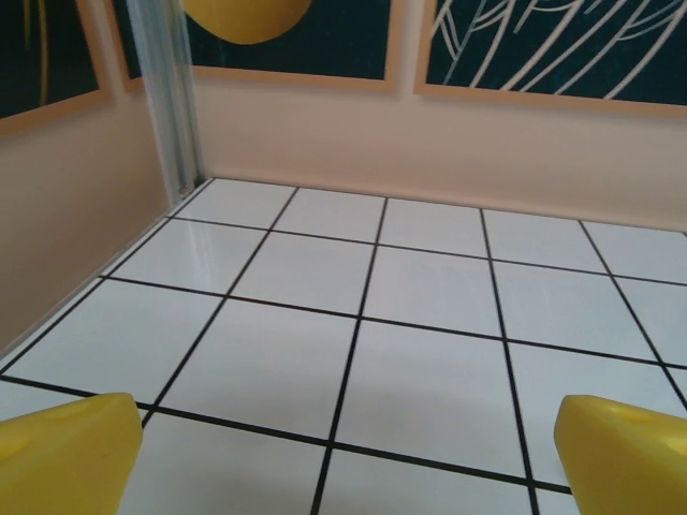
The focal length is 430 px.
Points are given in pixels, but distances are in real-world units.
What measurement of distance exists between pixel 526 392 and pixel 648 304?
0.505 feet

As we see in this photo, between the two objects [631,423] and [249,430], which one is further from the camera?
[249,430]

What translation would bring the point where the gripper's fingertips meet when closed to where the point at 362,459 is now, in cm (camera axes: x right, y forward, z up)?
(0.9, 11.9, -6.6)

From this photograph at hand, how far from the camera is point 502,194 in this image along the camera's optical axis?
47.5 cm

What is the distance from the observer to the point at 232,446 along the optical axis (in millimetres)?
216

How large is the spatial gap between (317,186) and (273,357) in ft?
0.94

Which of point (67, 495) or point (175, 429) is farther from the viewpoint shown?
point (175, 429)

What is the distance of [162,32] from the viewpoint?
1.387 ft

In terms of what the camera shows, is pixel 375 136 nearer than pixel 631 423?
No

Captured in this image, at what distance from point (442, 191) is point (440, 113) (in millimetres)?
87

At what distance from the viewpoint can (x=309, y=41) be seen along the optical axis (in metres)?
0.43

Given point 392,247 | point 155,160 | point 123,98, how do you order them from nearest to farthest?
point 392,247, point 123,98, point 155,160

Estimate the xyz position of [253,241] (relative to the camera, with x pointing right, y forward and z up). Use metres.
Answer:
(-0.078, 0.381, 0.016)

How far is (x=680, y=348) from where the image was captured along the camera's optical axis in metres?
0.29

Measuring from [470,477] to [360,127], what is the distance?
0.37m

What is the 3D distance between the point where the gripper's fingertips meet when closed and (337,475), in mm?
132

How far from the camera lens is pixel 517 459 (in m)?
0.21

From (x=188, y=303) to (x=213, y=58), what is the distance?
0.29 m

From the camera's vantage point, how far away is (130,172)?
429mm

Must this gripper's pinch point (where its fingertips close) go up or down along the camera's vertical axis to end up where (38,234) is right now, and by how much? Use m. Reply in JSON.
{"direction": "up", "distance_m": 0.054}

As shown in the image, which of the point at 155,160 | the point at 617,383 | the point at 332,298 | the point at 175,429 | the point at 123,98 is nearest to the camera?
the point at 175,429

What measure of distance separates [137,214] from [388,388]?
329 mm

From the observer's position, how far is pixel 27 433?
72 millimetres

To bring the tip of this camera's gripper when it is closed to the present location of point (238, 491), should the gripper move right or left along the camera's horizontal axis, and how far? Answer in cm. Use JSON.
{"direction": "left", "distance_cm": 4.9}

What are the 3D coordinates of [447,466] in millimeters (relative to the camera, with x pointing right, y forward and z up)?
(53, 211, -103)

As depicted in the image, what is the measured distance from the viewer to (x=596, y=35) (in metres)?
0.39

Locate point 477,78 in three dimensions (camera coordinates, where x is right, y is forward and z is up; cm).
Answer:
(13.5, 42.1, 18.1)
